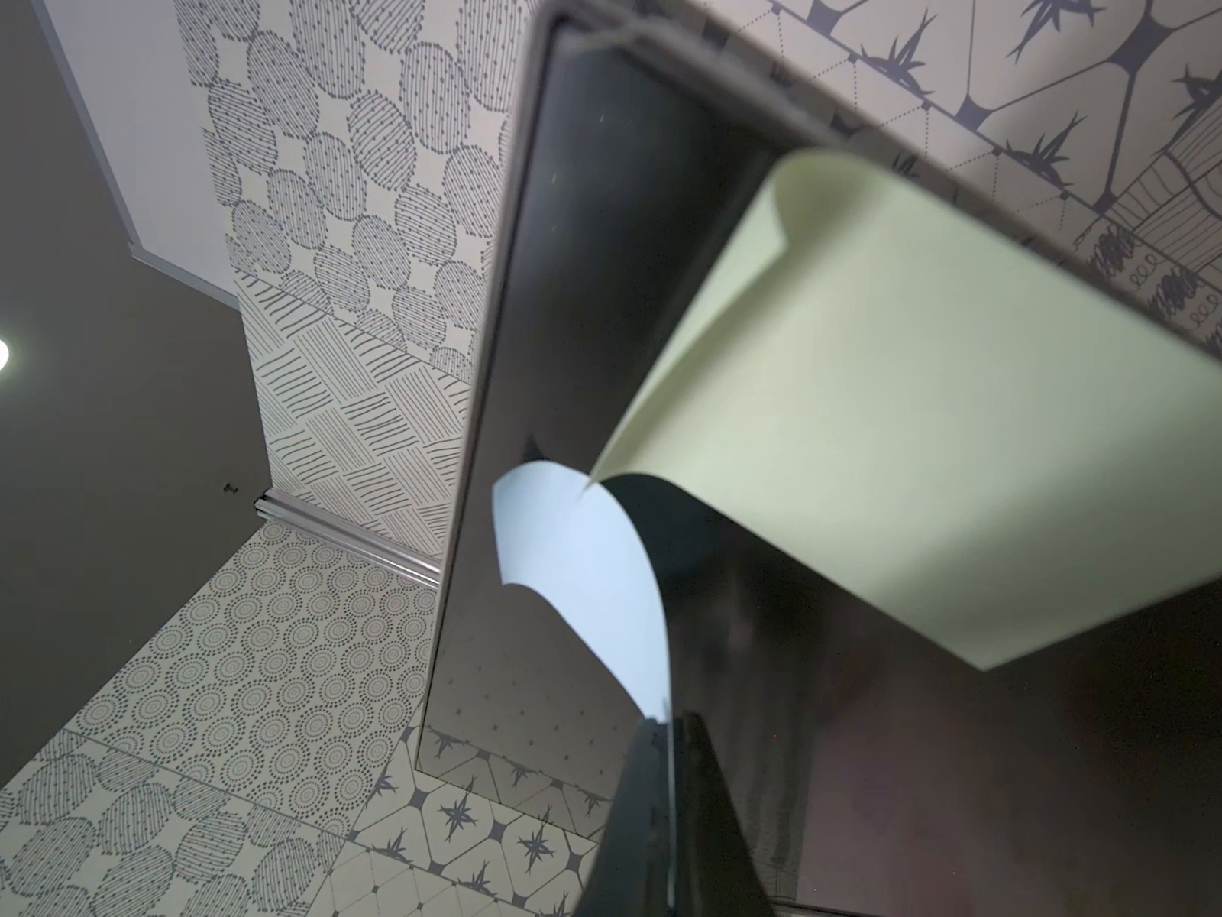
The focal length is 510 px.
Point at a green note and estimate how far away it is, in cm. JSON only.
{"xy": [969, 436], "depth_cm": 5.9}
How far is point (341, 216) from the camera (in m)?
0.486
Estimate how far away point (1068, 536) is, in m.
0.063
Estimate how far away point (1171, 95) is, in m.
0.302
